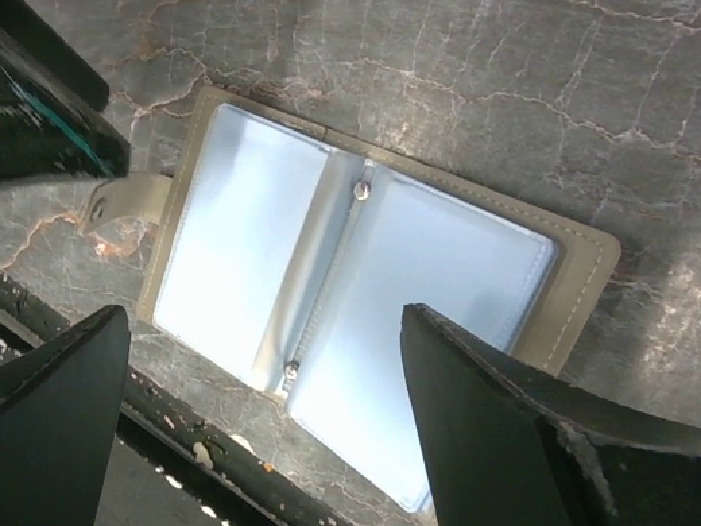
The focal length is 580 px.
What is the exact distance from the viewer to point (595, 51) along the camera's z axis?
177 mm

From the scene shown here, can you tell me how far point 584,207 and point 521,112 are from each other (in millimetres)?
34

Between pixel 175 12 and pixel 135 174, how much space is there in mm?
69

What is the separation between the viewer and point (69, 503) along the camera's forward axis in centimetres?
10.0

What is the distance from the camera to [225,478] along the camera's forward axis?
26.0cm

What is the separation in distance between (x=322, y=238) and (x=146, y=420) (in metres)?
0.149

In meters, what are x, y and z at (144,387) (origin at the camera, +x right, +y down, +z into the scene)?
(-0.101, 0.061, 0.275)

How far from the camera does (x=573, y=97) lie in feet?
0.590

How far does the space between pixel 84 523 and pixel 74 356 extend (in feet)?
0.112

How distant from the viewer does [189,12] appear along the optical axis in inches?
8.94

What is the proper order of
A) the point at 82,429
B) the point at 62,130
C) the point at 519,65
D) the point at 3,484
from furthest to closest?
the point at 519,65
the point at 62,130
the point at 82,429
the point at 3,484

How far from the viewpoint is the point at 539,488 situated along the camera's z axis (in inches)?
3.12

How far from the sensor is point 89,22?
24.8 cm

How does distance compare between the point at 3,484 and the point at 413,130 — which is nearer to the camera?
the point at 3,484

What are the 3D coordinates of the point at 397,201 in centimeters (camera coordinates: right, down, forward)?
(1.4, -2.0, 19.3)

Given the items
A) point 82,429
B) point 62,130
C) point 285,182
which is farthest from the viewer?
point 285,182

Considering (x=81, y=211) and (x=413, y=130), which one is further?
(x=81, y=211)

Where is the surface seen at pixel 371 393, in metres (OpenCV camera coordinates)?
(0.006, 0.043, 0.196)

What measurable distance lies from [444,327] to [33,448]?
82 millimetres

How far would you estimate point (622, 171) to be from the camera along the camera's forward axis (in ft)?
0.582

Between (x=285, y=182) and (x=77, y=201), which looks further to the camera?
(x=77, y=201)

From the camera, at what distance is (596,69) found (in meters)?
0.177

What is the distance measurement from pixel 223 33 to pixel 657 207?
0.529 ft
